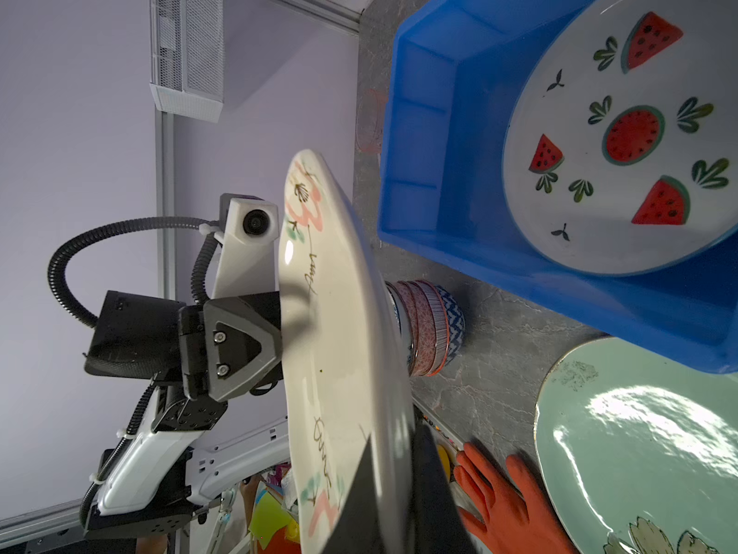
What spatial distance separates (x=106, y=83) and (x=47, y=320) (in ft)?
1.42

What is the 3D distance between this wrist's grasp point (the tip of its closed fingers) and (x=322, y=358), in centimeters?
6.6

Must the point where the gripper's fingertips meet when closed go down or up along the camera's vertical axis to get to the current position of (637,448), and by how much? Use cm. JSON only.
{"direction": "down", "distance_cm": 8.0}

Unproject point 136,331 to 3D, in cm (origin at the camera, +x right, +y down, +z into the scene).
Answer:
(-18.8, 4.1, 27.6)

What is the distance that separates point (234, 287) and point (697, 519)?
37.0 cm

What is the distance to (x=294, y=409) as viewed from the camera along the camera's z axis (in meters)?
0.18

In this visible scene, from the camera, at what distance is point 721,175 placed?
16.5 centimetres

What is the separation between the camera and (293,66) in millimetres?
726

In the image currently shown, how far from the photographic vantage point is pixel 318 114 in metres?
0.76

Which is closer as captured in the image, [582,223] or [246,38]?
[582,223]

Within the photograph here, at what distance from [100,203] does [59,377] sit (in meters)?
0.33

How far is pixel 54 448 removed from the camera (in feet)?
2.27

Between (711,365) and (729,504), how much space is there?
142 millimetres

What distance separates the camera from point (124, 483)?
1.250ft

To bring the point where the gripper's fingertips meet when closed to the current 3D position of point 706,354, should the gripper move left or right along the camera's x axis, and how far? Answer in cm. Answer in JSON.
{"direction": "right", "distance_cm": 14.4}

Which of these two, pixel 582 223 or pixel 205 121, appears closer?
pixel 582 223

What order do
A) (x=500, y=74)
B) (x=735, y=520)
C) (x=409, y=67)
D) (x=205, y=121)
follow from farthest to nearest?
(x=205, y=121) > (x=409, y=67) > (x=500, y=74) > (x=735, y=520)

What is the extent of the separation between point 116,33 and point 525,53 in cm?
73.3

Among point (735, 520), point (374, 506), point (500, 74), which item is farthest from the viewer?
point (500, 74)

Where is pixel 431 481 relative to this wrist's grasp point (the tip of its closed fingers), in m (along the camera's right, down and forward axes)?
(0.005, -0.006, -0.028)

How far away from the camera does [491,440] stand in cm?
37.5

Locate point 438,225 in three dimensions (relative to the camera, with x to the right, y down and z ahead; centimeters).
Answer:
(10.4, -7.1, 44.6)

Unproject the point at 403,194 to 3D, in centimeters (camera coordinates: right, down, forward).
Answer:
(5.0, -10.7, 41.9)

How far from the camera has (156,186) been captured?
2.201ft

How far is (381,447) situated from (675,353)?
15.8 centimetres

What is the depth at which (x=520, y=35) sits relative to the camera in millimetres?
307

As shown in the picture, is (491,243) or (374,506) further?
(491,243)
